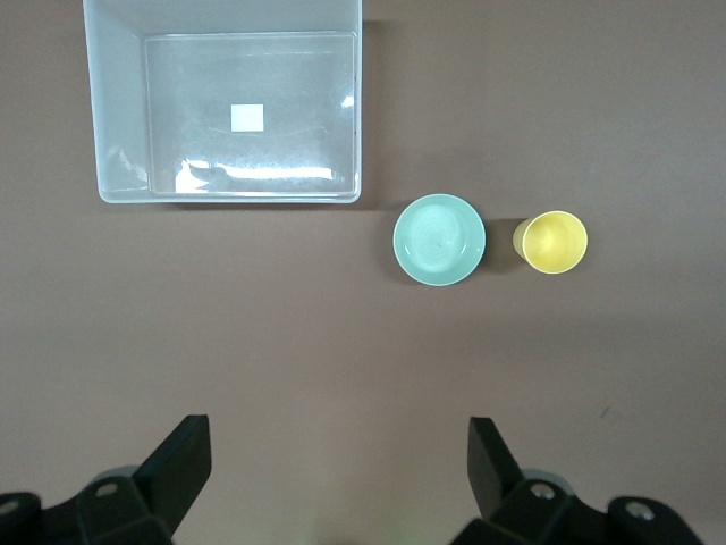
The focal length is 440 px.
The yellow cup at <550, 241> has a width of 83 mm.
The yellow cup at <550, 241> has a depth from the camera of 578 mm.
